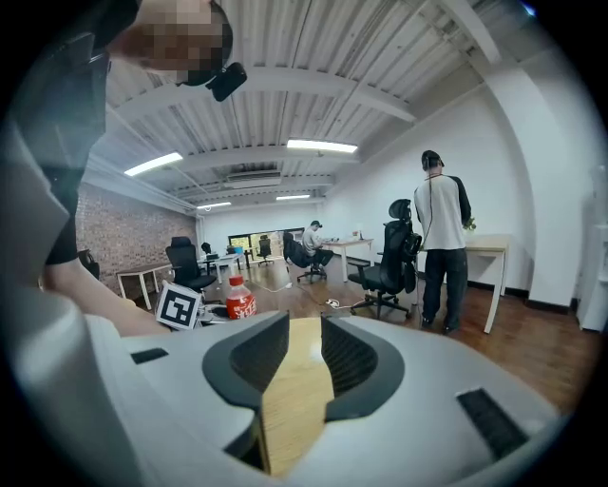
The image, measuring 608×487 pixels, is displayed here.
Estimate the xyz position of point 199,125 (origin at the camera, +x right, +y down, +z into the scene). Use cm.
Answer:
(-167.5, -182.1, 159.2)

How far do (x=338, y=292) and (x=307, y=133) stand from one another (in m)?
2.952

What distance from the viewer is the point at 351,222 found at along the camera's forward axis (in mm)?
4131

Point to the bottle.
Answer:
(238, 298)

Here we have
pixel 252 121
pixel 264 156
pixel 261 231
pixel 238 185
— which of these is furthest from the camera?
pixel 261 231

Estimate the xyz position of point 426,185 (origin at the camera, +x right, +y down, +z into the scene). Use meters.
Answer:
(0.979, -0.442, 0.927)

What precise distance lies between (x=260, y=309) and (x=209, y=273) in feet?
3.327

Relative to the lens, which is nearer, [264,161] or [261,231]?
[264,161]

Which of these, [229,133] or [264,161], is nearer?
[229,133]

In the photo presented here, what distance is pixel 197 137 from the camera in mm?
1832

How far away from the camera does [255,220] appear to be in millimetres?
4947

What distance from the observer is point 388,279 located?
3.854 feet

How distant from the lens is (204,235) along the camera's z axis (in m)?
4.598

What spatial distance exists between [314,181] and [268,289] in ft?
12.074

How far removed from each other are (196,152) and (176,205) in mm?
2762

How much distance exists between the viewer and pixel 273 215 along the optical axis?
16.681ft

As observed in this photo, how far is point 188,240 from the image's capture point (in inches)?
77.40

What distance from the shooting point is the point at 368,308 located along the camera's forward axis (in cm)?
158.7
